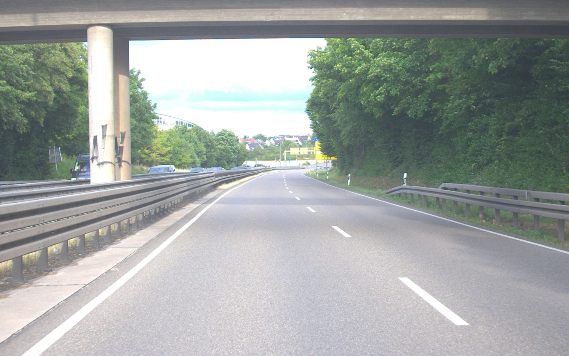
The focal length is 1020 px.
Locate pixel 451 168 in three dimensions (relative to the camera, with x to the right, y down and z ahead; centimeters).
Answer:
(909, -32, 5461)

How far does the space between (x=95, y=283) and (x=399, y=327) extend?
191 inches

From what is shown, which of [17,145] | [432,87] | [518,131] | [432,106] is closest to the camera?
[518,131]

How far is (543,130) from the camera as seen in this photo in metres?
40.8

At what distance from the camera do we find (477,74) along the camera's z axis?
133ft

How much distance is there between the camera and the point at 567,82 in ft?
119

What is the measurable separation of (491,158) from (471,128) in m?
3.70

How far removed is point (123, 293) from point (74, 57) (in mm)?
52148

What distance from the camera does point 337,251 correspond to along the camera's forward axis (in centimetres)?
1770

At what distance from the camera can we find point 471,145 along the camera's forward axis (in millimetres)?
52601

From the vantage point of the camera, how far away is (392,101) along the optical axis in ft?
218

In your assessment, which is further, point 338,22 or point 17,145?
point 17,145

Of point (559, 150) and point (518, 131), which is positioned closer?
point (559, 150)

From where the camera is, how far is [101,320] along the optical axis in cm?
983

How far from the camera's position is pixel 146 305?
10827mm

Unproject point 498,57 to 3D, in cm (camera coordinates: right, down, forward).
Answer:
(795, -429, 3744)

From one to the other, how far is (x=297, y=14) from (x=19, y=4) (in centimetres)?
638

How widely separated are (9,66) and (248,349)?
41.7 meters

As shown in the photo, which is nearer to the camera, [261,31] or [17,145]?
[261,31]

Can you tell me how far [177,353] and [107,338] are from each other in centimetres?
98

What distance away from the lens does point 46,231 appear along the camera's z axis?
12717mm

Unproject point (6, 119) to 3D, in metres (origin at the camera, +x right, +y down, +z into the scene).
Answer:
(-17.02, -3.38, 62.53)

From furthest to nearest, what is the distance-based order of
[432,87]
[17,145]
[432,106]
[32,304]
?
1. [17,145]
2. [432,87]
3. [432,106]
4. [32,304]
